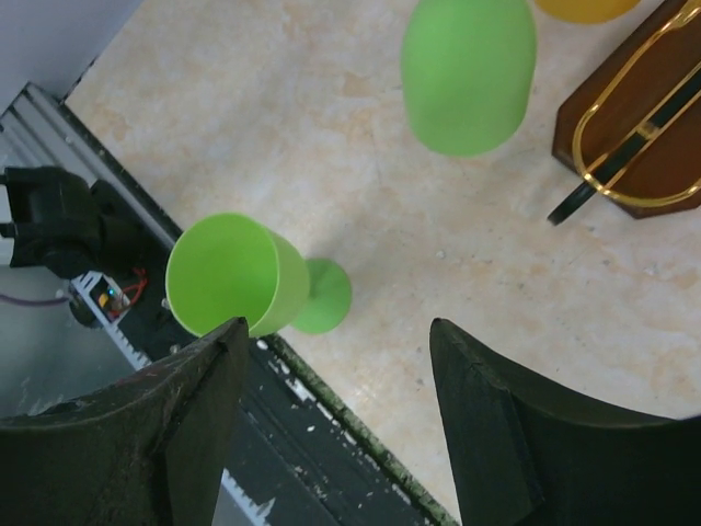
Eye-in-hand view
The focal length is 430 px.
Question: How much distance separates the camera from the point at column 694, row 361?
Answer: It's roughly 33.4 centimetres from the lens.

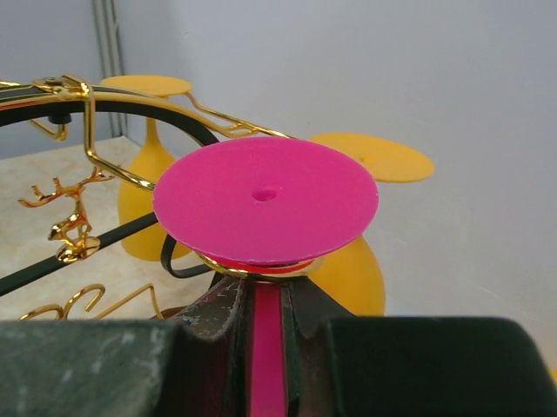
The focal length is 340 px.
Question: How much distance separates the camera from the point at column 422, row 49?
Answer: It's roughly 34.5 centimetres from the lens.

